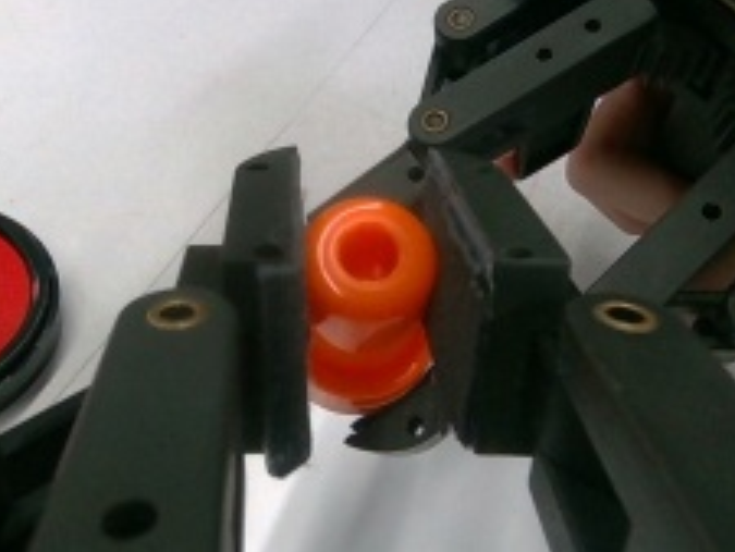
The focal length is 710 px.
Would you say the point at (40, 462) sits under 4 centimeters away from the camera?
No
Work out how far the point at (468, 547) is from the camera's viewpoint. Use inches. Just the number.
7.1
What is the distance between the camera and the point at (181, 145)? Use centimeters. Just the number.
24.3
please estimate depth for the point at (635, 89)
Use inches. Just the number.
7.0
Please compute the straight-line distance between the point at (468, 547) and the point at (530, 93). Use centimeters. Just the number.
11.2
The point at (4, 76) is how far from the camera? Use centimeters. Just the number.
24.4
